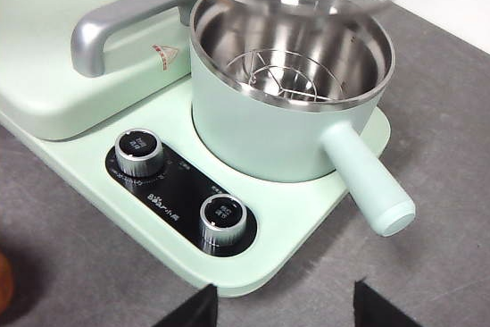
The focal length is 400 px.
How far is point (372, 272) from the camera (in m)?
0.36
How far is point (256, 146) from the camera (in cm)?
30.0
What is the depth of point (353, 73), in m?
0.35
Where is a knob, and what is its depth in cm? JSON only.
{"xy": [139, 154], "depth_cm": 29.7}
